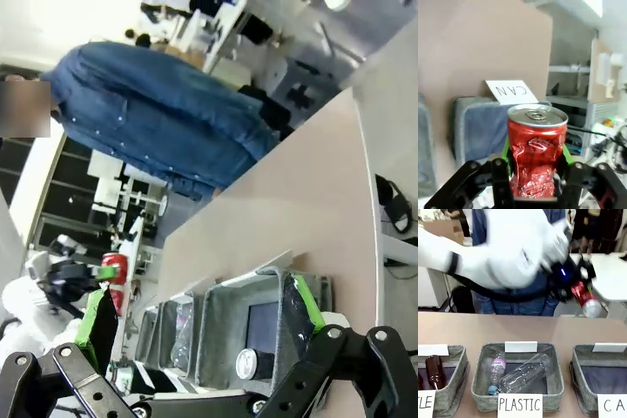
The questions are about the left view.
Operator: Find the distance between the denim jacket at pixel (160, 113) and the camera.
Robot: 0.870 m
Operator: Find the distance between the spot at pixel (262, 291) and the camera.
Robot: 0.572 m
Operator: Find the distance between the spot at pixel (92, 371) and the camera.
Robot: 0.086 m
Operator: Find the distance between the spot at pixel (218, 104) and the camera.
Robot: 0.864 m
